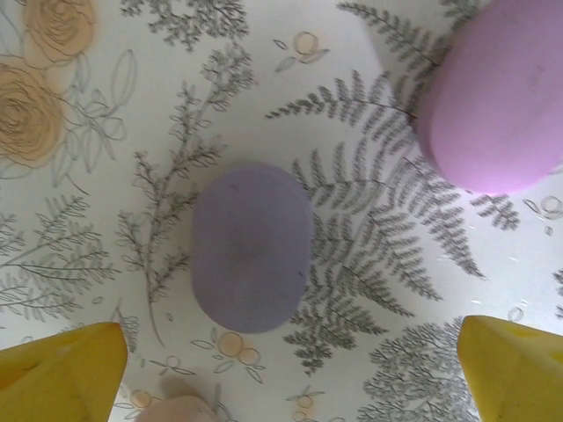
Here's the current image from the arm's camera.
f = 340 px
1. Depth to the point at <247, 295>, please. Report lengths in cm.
11.7
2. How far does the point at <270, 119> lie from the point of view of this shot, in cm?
12.5
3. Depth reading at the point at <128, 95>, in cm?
12.8
